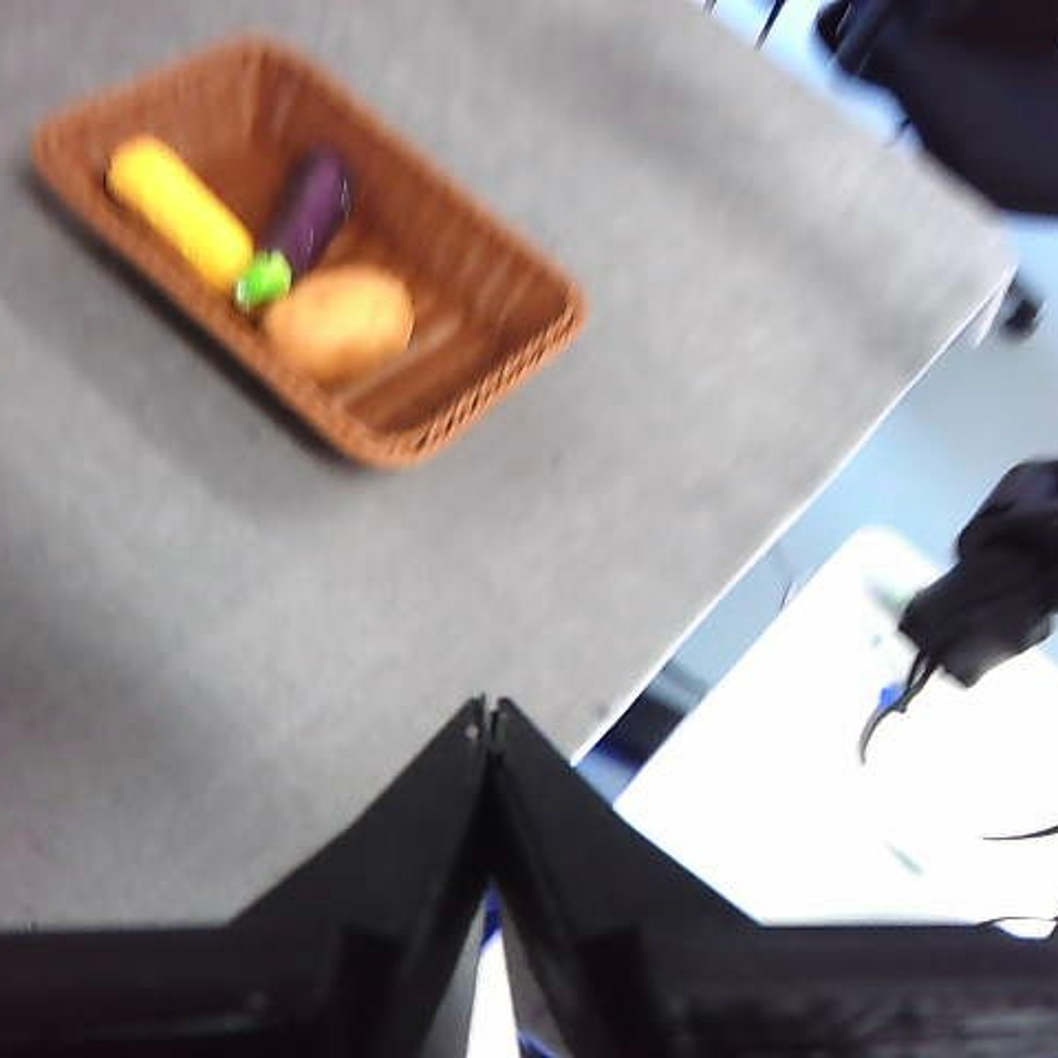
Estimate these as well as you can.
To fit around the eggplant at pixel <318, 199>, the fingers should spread 0.034 metres.
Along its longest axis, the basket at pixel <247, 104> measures 0.280 metres.
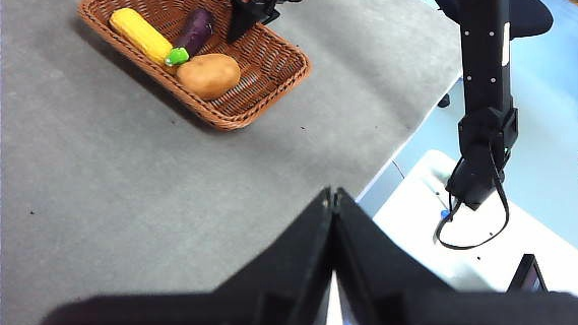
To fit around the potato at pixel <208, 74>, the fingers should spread 0.078 metres.
